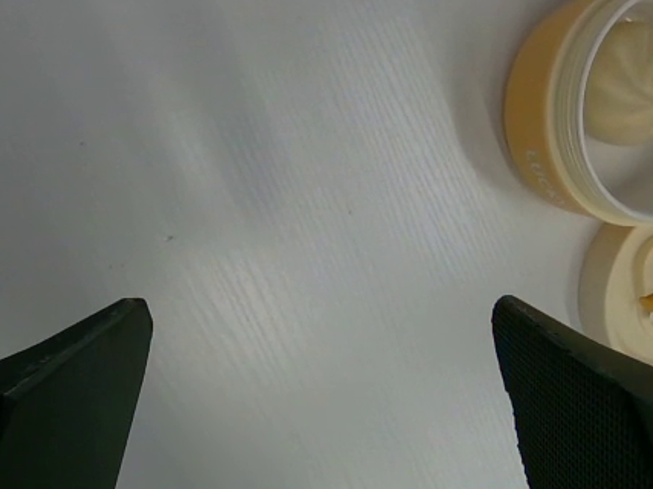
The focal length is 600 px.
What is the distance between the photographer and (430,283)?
1.028 ft

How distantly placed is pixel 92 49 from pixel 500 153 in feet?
0.665

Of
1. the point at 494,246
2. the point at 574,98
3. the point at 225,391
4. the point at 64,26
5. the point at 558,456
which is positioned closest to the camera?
the point at 558,456

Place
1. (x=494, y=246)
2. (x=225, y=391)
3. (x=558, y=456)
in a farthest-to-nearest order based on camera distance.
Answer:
(x=494, y=246) > (x=225, y=391) > (x=558, y=456)

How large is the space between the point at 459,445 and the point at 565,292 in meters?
0.105

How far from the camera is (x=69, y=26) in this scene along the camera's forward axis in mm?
238

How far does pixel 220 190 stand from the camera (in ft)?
0.886

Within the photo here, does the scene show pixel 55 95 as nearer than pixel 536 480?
No

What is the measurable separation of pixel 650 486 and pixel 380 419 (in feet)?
0.812

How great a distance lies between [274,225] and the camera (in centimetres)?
28.1

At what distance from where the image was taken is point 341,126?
0.282 metres

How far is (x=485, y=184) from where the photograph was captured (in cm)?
31.3

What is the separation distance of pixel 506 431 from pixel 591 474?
268 mm

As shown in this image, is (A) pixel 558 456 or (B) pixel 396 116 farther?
(B) pixel 396 116

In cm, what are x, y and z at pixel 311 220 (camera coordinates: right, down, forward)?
(-0.7, -1.1, 28.6)

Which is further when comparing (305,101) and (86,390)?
(305,101)

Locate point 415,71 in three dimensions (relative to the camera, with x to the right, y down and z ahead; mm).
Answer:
(43, -84, 289)

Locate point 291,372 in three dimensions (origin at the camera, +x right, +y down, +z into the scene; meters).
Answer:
(-0.018, 0.063, 0.298)

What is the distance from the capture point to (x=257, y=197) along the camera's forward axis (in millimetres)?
276

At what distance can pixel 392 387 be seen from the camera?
318 mm

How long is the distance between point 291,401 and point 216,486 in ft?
0.184

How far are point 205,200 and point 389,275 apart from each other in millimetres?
100

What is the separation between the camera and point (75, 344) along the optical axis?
110 mm
